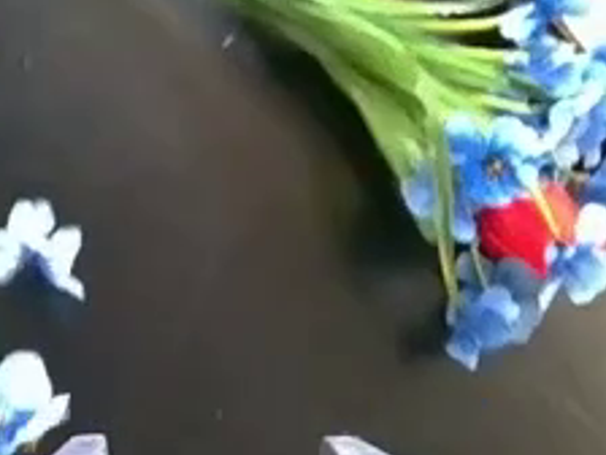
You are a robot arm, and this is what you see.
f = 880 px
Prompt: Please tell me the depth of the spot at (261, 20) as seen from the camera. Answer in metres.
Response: It's 0.358 m away.

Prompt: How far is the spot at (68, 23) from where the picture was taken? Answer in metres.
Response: The spot at (68, 23) sits about 0.324 m away.

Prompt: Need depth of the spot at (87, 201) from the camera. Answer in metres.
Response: Roughly 0.304 m.

